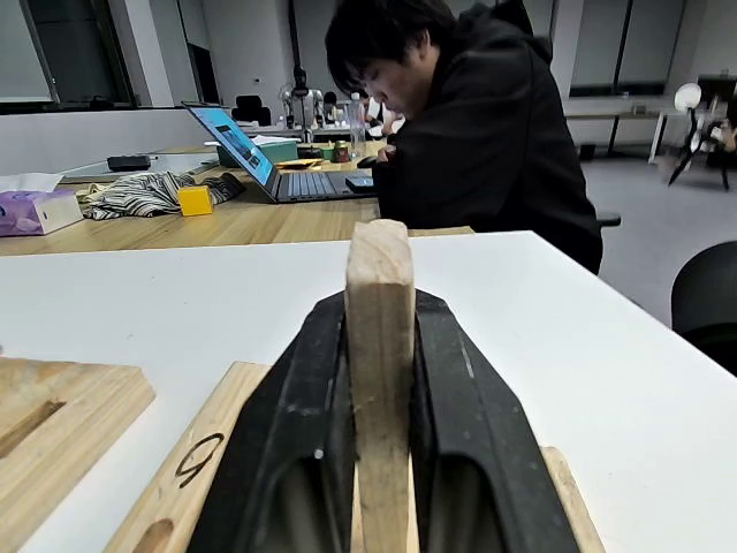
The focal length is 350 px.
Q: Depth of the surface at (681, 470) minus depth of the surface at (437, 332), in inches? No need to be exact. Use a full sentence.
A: The front-to-back separation from the surface at (437, 332) back to the surface at (681, 470) is 4 in.
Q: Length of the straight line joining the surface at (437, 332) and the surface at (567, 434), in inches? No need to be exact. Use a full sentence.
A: The distance separating the surface at (437, 332) and the surface at (567, 434) is roughly 6 in.
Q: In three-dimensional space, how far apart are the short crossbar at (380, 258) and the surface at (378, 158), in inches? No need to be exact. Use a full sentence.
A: Taking depth into account, the short crossbar at (380, 258) and the surface at (378, 158) are 26 in apart.
